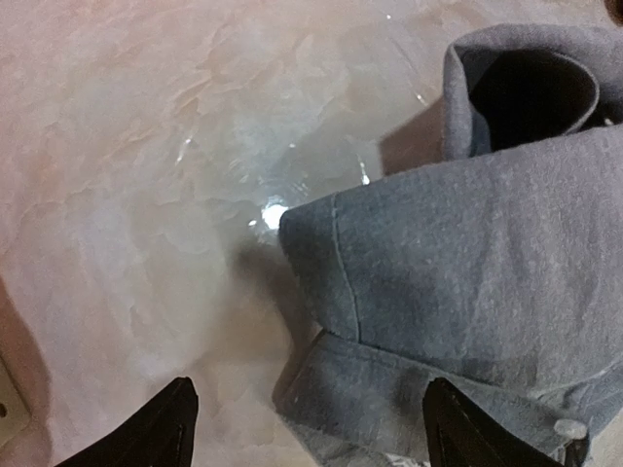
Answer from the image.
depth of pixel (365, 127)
In this image, the depth of pixel (365, 127) is roughly 15cm.
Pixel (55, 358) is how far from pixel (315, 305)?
The 3D distance between pixel (315, 305) and pixel (55, 358) comes to 14cm.
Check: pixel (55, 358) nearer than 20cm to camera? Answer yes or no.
Yes.
